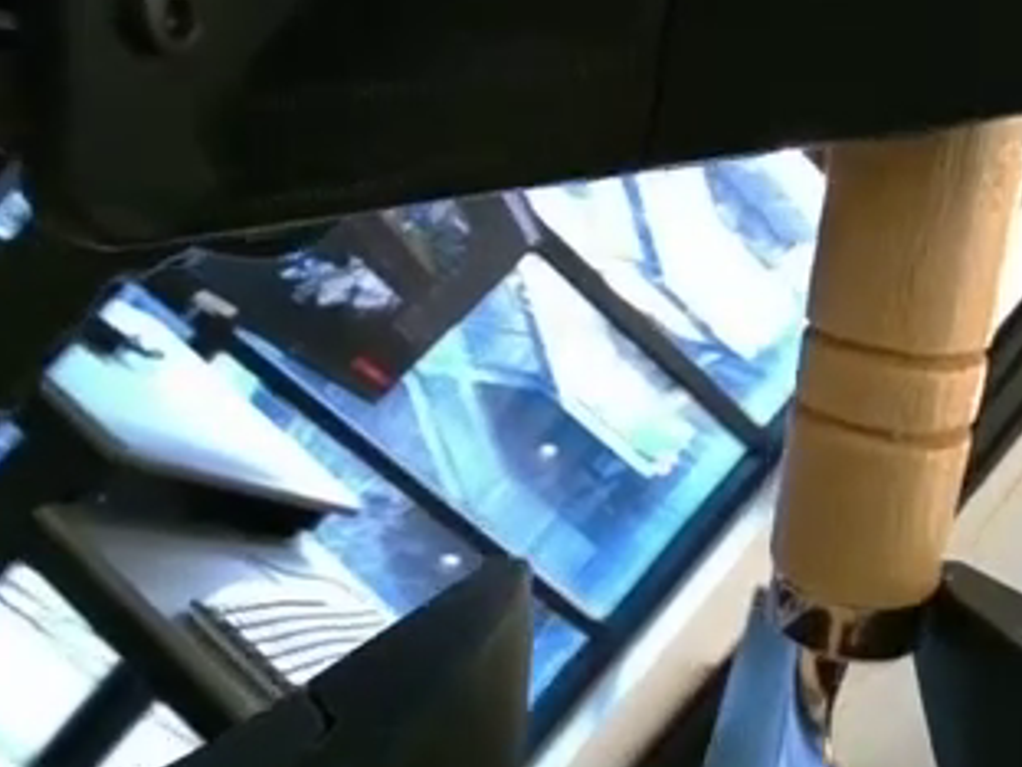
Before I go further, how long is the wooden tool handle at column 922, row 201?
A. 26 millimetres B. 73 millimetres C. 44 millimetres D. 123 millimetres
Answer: C
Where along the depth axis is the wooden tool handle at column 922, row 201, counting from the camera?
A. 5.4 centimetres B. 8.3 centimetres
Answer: B
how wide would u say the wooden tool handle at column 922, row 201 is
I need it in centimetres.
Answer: 1.5 centimetres
